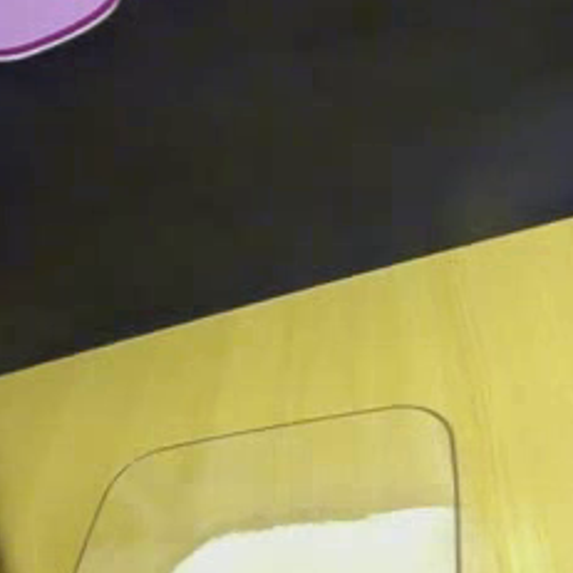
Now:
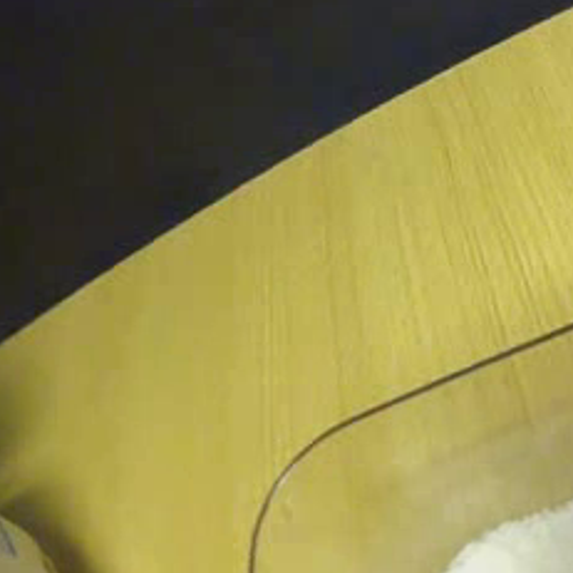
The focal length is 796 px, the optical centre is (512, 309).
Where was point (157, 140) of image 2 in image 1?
[120, 280]
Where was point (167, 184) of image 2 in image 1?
[118, 309]
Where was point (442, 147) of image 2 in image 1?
[289, 330]
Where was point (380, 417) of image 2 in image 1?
[193, 474]
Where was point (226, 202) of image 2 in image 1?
[152, 330]
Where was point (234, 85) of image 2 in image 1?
[175, 260]
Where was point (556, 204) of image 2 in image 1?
[333, 378]
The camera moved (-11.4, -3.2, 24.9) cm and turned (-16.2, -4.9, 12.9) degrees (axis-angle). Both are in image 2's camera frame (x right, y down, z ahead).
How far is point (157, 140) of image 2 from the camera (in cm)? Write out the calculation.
Same point in image 1: (120, 280)
Lens distortion: too large to triangulate
Depth ≈ 42.4 cm
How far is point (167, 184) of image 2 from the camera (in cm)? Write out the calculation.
Same point in image 1: (118, 309)
Lens distortion: too large to triangulate
Depth ≈ 45.9 cm
